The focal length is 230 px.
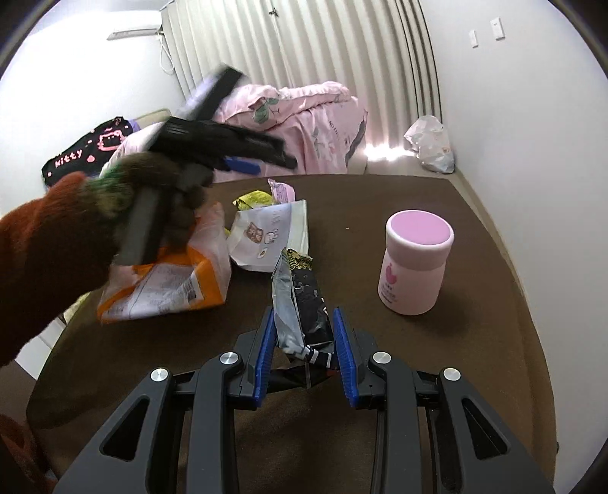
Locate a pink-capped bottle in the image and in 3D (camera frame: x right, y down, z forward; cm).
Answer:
(416, 262), at (7.3, 0.5, 14.1)

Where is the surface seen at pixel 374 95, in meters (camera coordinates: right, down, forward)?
(0.632, -1.443, 1.699)

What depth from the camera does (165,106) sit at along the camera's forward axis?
1.984 meters

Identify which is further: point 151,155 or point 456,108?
point 456,108

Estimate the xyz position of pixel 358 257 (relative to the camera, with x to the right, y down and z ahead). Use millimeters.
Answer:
(54, 2, 233)

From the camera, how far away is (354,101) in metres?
1.166

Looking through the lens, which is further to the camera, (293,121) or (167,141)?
(293,121)

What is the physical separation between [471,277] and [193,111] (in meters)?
0.297

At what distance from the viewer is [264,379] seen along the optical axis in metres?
0.073

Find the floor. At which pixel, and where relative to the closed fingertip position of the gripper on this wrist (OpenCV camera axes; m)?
(398, 167), offset (0.730, -0.725, 1.529)

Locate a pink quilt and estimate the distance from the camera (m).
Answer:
(304, 114), 0.551 m

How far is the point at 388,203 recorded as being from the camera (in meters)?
0.311

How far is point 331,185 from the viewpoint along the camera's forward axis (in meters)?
0.378

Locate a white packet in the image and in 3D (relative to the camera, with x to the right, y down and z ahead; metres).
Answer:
[266, 236], at (-0.039, -0.019, 0.235)

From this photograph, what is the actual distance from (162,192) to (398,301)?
21.6 centimetres

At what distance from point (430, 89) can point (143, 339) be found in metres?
2.366

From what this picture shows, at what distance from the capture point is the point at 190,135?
0.160m

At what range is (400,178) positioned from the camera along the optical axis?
376mm

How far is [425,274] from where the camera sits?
14.5 centimetres

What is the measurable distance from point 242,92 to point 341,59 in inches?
72.36

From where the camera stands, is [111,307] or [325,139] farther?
[325,139]

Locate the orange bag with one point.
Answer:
(179, 281)
